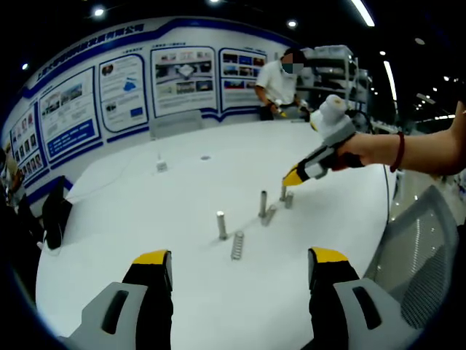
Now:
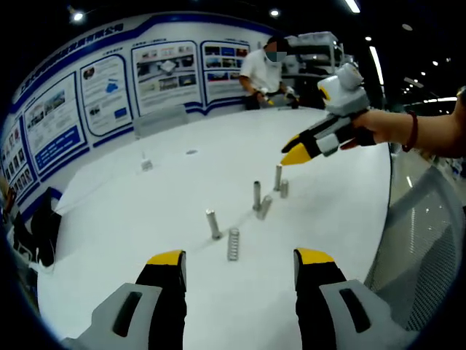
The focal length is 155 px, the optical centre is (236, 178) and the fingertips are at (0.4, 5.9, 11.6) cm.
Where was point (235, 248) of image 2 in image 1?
[239, 249]
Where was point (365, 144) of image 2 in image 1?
[355, 166]
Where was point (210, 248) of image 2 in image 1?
[216, 247]
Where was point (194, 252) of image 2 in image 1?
[200, 250]
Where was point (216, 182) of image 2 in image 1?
[226, 188]
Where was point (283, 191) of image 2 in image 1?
[287, 202]
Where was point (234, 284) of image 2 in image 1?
[235, 280]
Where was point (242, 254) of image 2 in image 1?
[245, 255]
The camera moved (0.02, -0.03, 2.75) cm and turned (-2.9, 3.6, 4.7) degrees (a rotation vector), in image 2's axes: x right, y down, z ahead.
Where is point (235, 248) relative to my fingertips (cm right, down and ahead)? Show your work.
Same point in image 1: (239, 249)
Lens distortion: small
With the camera's turn undone = (239, 249) rotated by (2.9, -3.6, -4.7) degrees = (235, 240)
Shift in y = 240 - 248 = -8 px, too small to triangulate
Depth by eye ≈ 21.4 cm
Right of the camera ≈ -0.1 cm
Down from the camera ≈ 10.4 cm
From the fingertips = (right, down, depth) - fingertips = (-0.1, 10.4, 21.4) - (0.4, 5.9, 11.6) = (-0.5, 4.5, 9.8) cm
Would closing now pinch that exact spot? no
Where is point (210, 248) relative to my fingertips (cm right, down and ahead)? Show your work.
Same point in image 1: (216, 247)
Lens distortion: small
With the camera's turn undone = (216, 247) rotated by (2.9, -3.6, -4.7) degrees = (212, 240)
Shift in y = 240 - 248 = -8 px, too small to triangulate
Depth by eye ≈ 21.9 cm
Right of the camera ≈ -4.0 cm
Down from the camera ≈ 10.7 cm
From the fingertips = (right, down, depth) - fingertips = (-4.0, 10.7, 21.9) - (0.4, 5.9, 11.6) = (-4.4, 4.8, 10.3) cm
Would closing now pinch that exact spot? no
